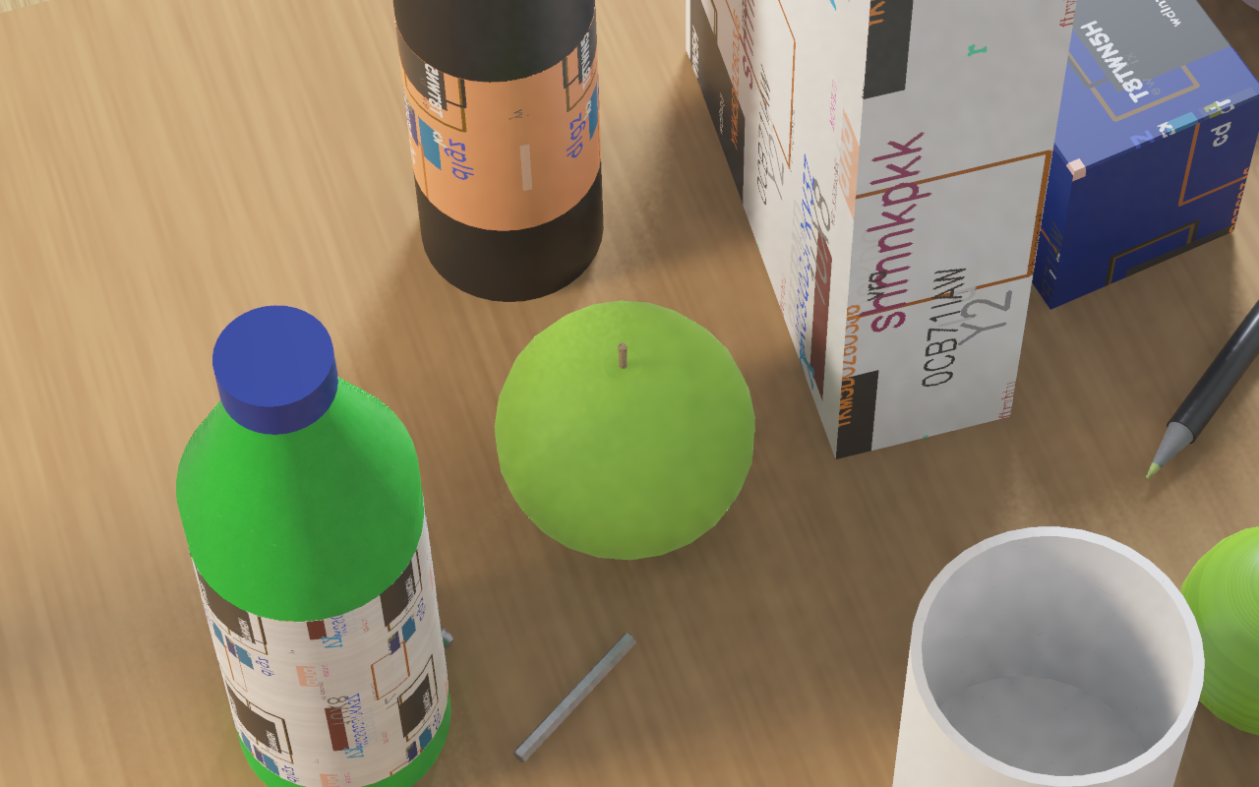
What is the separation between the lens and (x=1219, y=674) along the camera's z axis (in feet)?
3.013

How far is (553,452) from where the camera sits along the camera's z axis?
937 mm

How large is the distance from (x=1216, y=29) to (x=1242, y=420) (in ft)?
0.403

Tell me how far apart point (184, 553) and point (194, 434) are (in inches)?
5.93

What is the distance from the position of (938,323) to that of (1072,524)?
0.279ft

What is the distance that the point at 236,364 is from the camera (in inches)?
31.24

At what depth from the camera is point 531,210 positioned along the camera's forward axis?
0.998 m

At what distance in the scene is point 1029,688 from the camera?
95.7 cm

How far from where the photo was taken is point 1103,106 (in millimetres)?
985

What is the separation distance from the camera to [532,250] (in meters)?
1.016

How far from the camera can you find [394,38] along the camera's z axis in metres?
1.098

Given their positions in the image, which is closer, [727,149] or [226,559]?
[226,559]

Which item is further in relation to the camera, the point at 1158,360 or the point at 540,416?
the point at 1158,360

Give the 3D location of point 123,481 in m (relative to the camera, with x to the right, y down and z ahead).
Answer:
(-0.158, 0.028, 1.005)

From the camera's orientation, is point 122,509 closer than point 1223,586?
No

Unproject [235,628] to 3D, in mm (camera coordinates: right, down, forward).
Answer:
(-105, 63, 860)

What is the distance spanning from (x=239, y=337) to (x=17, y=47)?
33.7 centimetres
